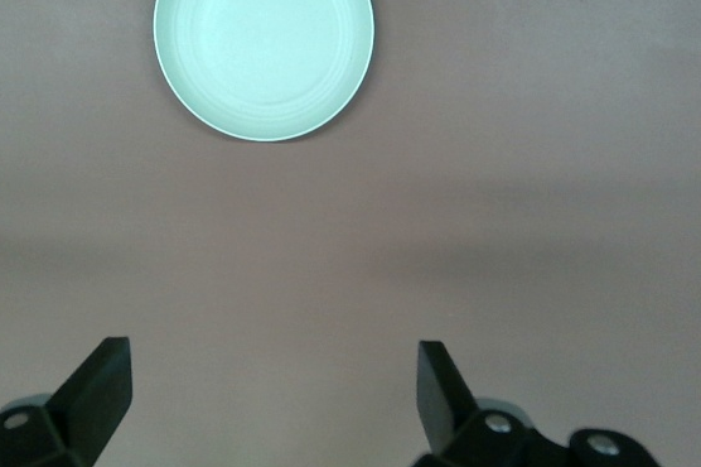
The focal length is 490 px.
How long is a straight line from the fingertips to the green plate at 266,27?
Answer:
Approx. 414 millimeters
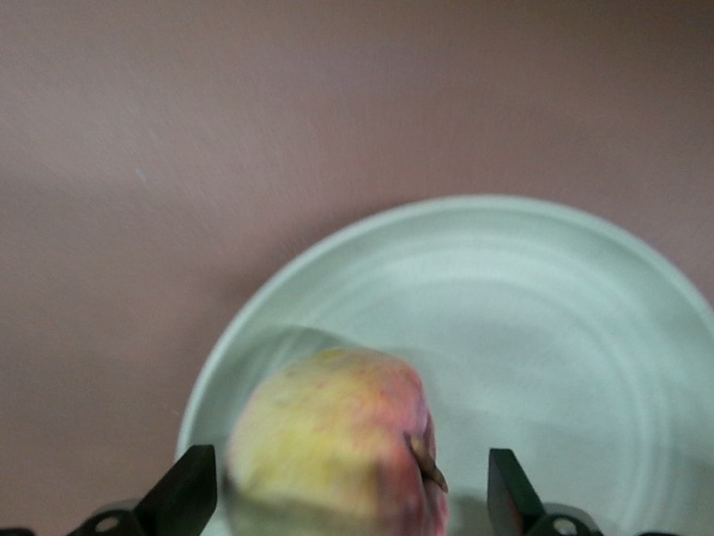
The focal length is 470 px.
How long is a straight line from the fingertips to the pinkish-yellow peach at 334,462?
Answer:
Approx. 27 millimeters
